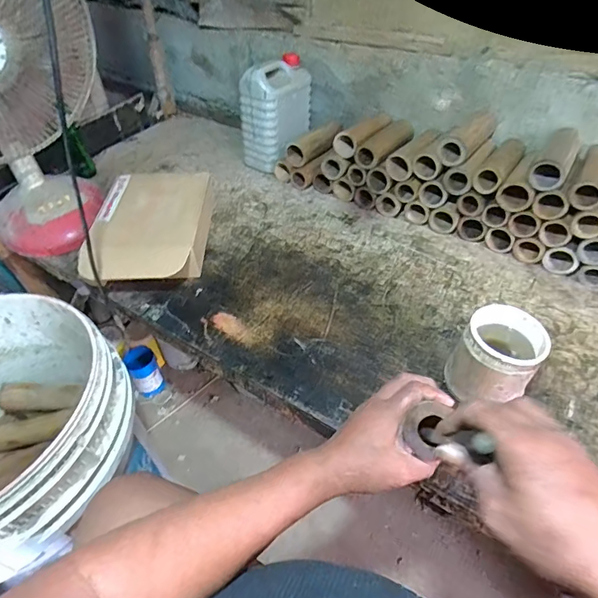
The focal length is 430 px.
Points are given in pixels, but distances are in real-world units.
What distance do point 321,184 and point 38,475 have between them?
2.551 feet

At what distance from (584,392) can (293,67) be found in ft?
2.940

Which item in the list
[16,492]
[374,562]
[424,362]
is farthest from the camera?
[374,562]

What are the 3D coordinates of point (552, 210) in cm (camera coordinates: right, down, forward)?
(45.4, -15.9, 76.6)

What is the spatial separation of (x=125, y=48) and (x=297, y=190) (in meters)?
0.872

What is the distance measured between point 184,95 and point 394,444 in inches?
52.84

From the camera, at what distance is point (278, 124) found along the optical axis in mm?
996

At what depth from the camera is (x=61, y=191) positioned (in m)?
0.890

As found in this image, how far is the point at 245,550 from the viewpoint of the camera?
36.2 cm

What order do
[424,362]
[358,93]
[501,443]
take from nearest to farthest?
1. [501,443]
2. [424,362]
3. [358,93]

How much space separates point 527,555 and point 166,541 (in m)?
0.254

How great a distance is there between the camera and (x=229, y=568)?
13.88 inches

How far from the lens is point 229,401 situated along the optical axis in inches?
48.69

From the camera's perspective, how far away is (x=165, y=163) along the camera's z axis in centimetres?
113.5

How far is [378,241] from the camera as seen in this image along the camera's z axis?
2.895ft

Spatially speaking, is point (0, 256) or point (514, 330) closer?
point (514, 330)

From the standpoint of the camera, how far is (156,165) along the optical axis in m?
1.123

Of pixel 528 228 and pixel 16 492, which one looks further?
pixel 528 228

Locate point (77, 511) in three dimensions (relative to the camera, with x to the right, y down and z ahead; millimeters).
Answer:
(-316, 303, 612)

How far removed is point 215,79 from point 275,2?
0.315 metres

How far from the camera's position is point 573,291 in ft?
2.552

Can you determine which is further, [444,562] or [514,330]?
[444,562]

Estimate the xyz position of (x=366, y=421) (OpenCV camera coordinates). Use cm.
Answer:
(6.7, 12.3, 43.0)
